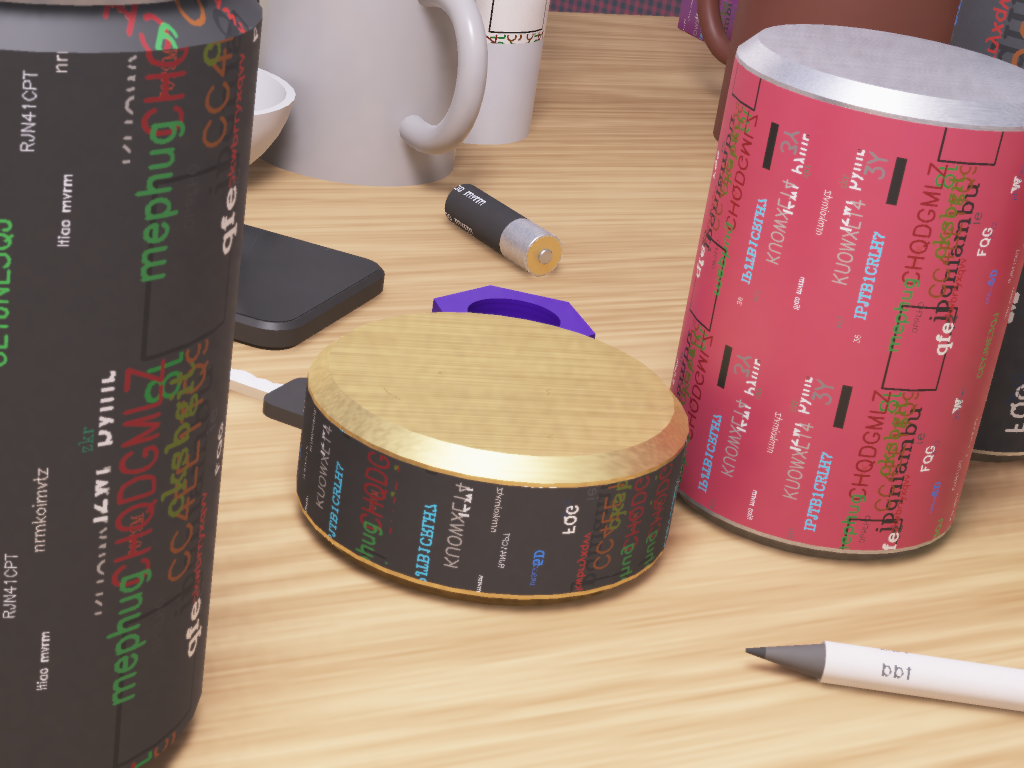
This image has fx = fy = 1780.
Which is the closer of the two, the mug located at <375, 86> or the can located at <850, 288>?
The can
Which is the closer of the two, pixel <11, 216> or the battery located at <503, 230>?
Pixel <11, 216>
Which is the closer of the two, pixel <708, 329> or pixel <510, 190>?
Pixel <708, 329>
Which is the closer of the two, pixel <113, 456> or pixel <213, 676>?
Pixel <113, 456>
